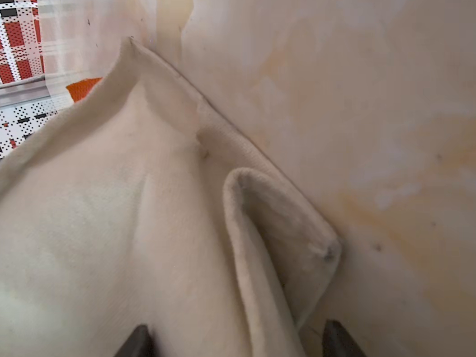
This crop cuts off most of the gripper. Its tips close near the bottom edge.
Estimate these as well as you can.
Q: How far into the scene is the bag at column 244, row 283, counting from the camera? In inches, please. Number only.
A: 3.4
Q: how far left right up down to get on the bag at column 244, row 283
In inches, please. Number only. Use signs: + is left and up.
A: (-0.1, 1.0)
